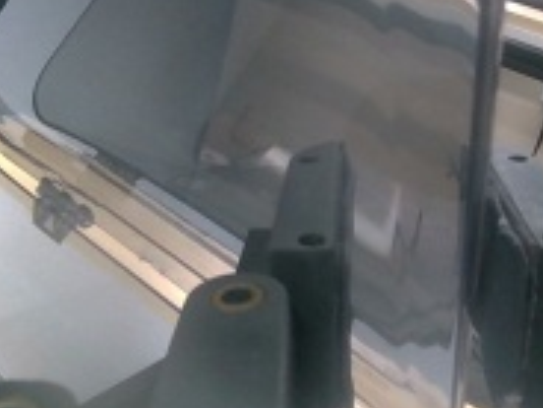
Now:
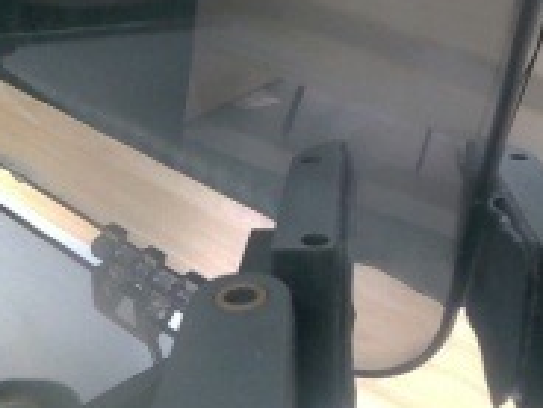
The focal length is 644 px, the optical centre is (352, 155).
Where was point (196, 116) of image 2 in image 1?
hidden
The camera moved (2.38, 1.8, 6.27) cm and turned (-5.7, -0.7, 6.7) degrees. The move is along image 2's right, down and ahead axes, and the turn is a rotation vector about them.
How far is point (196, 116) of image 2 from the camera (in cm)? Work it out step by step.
In image 1: hidden, so can't triangulate
Estimated depth ≈ 11.8 cm
